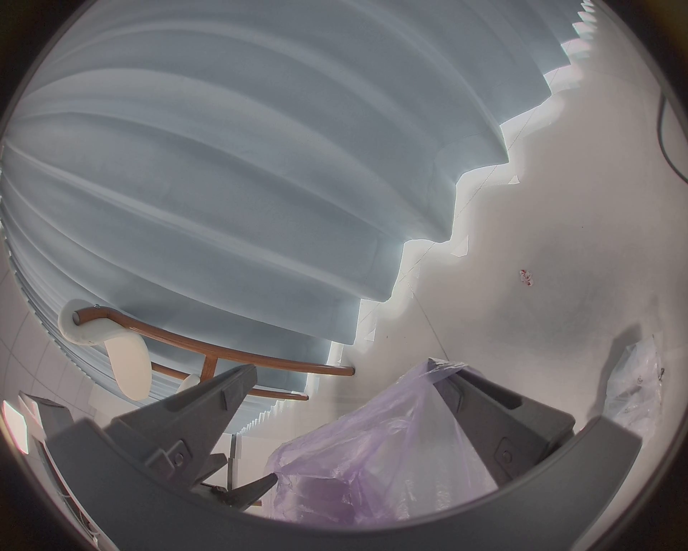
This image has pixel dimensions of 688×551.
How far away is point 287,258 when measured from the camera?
0.34 metres

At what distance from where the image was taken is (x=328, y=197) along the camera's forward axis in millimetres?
360

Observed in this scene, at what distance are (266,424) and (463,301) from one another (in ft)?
4.76

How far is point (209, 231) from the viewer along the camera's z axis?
279 mm

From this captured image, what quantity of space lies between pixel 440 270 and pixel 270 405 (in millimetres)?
1210

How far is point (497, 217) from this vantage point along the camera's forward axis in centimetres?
30.3

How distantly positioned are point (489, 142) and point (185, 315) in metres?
0.86

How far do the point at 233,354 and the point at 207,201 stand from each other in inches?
13.32

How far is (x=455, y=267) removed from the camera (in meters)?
0.36

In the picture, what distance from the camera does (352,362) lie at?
0.55 metres

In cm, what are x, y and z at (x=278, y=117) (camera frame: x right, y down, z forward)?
(-8.7, -21.1, 19.4)

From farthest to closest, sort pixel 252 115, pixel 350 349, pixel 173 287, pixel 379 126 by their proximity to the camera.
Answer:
pixel 350 349
pixel 173 287
pixel 379 126
pixel 252 115

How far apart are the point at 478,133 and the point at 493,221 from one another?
0.18m

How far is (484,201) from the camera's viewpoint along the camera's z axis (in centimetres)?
33.9

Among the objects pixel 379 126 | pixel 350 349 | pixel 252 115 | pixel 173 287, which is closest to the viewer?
pixel 252 115

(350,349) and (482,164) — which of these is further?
(350,349)

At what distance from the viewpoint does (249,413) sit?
1.10 metres

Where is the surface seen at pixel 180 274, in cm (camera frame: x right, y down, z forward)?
(-37.7, -0.3, 34.3)

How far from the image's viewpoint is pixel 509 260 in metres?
0.26

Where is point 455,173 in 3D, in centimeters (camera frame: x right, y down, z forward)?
(26.1, -23.8, 36.0)

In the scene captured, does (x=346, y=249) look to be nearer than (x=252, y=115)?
No

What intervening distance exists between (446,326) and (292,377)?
0.63 metres
